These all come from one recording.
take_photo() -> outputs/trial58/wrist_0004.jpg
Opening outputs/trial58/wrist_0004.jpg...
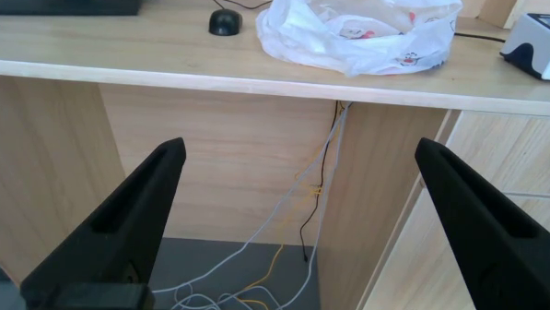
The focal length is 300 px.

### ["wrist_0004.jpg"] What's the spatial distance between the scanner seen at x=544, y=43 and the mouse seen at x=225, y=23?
47.0 centimetres

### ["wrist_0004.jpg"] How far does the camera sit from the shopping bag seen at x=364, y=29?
50.4 centimetres

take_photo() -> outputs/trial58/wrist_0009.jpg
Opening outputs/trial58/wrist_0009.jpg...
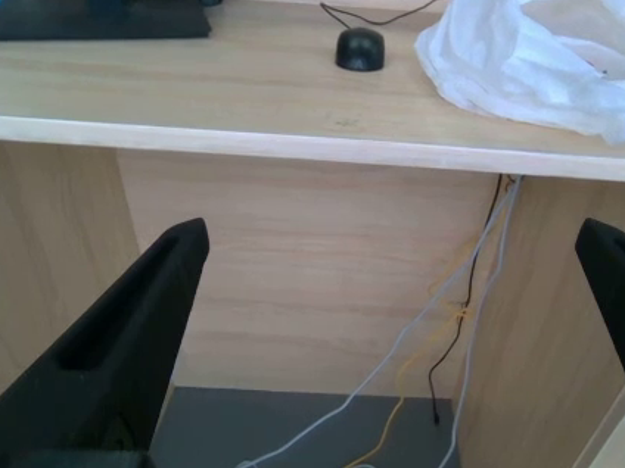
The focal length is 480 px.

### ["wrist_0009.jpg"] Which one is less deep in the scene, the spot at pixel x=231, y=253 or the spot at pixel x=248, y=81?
The spot at pixel x=248, y=81

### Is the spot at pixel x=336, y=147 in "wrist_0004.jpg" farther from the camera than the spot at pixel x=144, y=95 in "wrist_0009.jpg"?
Yes

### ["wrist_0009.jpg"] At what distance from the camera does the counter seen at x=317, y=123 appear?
38.4 centimetres

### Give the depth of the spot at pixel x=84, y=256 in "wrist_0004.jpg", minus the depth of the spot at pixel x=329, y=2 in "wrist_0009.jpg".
-67.0 centimetres

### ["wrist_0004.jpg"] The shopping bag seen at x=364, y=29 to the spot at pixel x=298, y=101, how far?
39.5 centimetres

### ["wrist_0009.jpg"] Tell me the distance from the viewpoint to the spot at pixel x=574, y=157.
35.4 centimetres

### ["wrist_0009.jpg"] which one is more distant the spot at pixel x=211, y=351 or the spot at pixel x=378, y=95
The spot at pixel x=211, y=351

